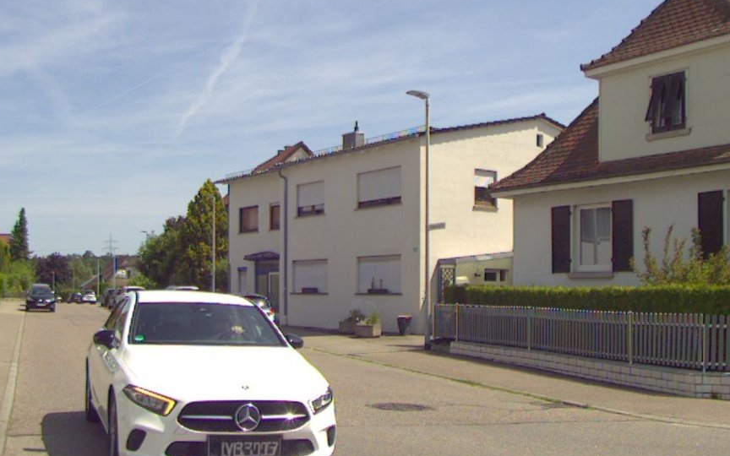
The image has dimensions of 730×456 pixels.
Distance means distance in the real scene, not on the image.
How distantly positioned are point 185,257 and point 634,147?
1282 inches

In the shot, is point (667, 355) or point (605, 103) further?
point (605, 103)

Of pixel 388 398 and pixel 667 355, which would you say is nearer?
pixel 388 398

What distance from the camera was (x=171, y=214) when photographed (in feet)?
202

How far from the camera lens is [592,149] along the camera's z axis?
71.2ft

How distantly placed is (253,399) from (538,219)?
17.5m

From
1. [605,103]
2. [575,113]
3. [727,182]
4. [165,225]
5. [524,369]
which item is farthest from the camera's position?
[165,225]

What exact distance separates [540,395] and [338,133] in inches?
946

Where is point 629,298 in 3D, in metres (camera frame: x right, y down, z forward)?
(4.67, 1.24, 15.27)

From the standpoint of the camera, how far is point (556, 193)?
22300mm

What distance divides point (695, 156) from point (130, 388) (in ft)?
52.0

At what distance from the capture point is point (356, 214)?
30.0 metres

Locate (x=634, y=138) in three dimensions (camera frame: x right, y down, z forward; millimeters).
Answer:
(6403, -2017, 20799)

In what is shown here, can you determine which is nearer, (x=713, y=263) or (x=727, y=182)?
(x=713, y=263)

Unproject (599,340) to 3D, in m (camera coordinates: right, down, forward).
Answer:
(4.27, 2.01, 15.66)

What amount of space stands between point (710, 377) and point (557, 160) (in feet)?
33.7

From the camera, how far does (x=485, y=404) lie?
11230mm

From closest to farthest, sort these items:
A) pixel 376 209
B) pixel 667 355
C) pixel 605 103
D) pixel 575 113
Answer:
pixel 667 355 → pixel 605 103 → pixel 575 113 → pixel 376 209

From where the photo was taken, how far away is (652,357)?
14751mm

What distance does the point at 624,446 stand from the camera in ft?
26.7

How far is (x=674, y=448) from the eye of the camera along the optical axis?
8199 millimetres

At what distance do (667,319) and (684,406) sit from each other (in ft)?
8.75

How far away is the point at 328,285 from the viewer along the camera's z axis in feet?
102
